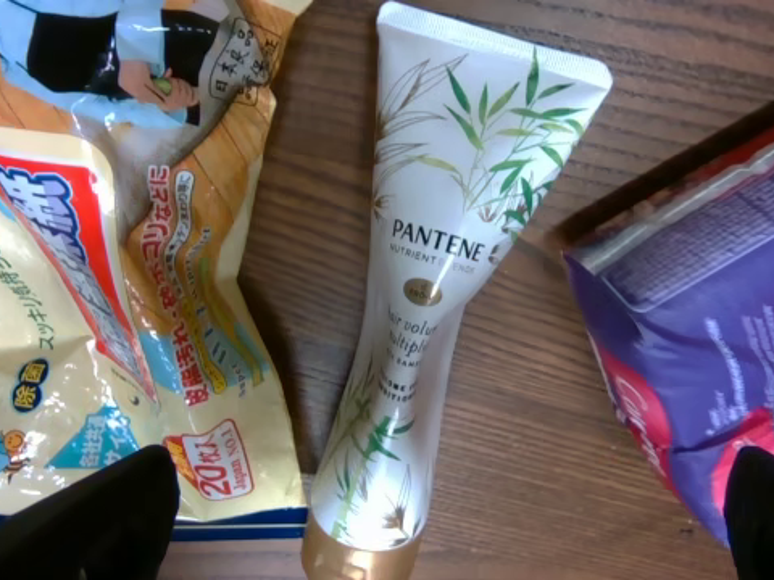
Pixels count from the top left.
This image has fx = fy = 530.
Q1. Which way would a fan aimed from the tube at (492, 97) at the packet at (102, 102) push the air, right or left as seen by the camera?
A1. left

Q2. Dragging a cursor across the photo from the right edge to the left edge, which would it pass first, the packet at (102, 102) or the tube at (492, 97)?
A2. the tube

